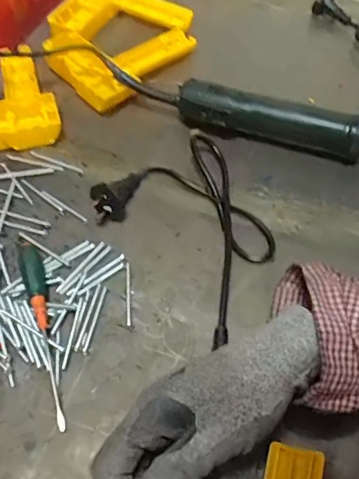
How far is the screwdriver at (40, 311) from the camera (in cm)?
37.3
